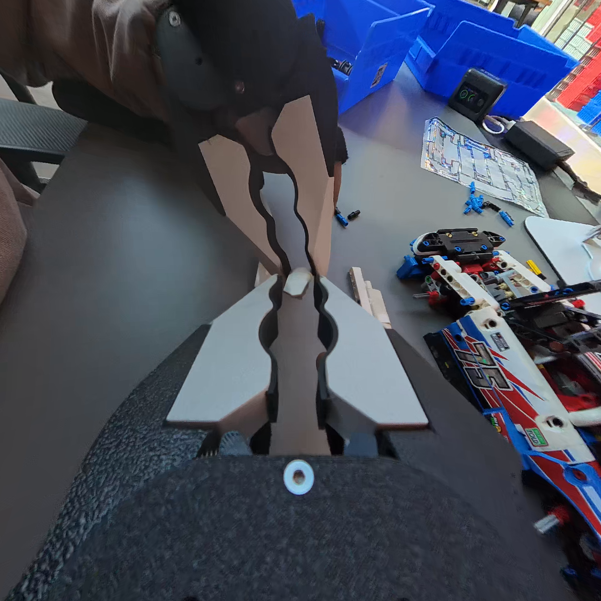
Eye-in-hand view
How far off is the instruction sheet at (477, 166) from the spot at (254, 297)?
Around 0.463 m, point to point.
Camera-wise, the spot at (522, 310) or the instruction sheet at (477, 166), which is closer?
the spot at (522, 310)
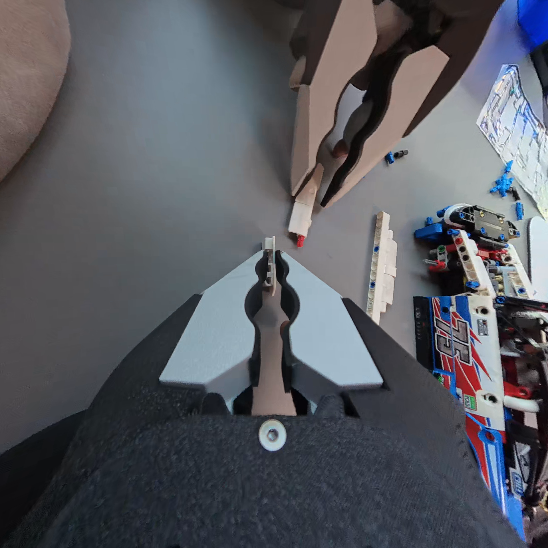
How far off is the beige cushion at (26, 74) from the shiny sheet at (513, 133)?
Around 0.527 m, point to point.
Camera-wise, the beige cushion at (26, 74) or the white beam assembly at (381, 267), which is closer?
the beige cushion
